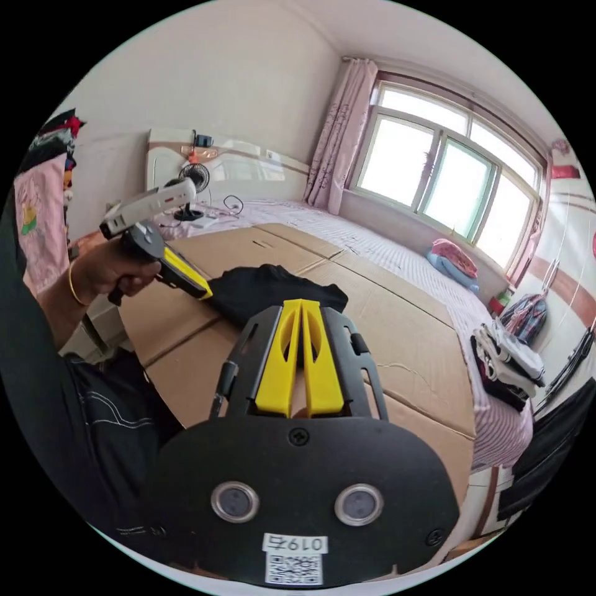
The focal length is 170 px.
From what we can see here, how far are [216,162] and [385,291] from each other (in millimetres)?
1508

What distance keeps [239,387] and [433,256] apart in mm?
2181

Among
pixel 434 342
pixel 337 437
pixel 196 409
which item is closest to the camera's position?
pixel 337 437

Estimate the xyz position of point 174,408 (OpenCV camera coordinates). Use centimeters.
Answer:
(-18.3, 15.6, 18.4)

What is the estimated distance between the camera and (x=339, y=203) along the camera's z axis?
2142 mm

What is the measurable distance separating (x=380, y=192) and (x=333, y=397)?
9.563 ft

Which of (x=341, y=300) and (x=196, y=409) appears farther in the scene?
(x=341, y=300)

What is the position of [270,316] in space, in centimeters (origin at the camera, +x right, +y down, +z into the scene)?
(-1.8, 0.9, 10.0)

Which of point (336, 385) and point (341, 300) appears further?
point (341, 300)

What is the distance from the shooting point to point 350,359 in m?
0.076

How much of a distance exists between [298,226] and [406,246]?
5.342 ft

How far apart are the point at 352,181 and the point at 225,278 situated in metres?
2.682

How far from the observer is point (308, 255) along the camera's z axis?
752 millimetres

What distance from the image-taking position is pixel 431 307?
2.237 ft

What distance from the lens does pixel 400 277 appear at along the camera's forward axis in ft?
2.823

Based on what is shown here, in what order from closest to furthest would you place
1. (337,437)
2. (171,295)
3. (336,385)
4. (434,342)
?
(337,437), (336,385), (171,295), (434,342)

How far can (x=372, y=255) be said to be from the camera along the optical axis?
1.149m

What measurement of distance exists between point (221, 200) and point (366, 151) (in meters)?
2.248

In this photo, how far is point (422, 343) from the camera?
44.5 centimetres

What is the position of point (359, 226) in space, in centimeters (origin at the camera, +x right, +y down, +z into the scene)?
(77.2, -97.9, 207.6)

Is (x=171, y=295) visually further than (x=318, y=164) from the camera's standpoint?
No

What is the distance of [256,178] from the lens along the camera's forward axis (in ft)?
4.771

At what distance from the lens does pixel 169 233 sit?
683mm
